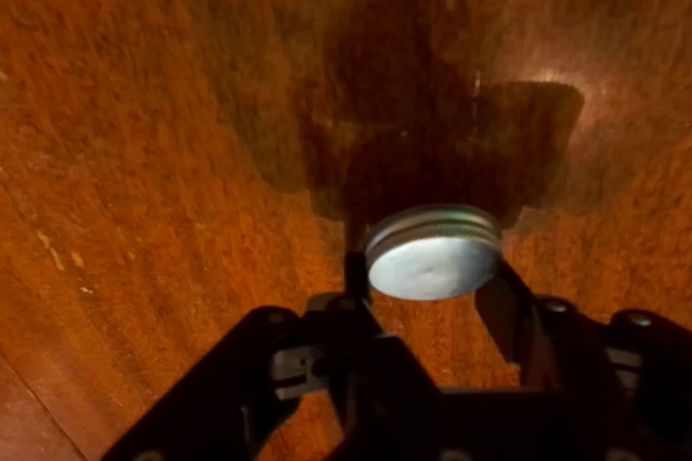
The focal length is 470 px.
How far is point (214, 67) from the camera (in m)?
0.139
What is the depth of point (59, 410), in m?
0.247
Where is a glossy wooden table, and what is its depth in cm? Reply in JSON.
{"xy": [115, 193], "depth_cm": 16.7}
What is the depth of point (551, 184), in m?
0.154
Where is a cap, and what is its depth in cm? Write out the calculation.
Pixel: (434, 266)
Endpoints: (365, 258), (500, 246)
Size in the image = √((500 − 365)² + (258 − 246)²) = 136 px
Real size ≈ 4.0 cm
Depth = focal length × real size ÷ size in the image = 470 × 4.0 ÷ 136 = 13.8 cm
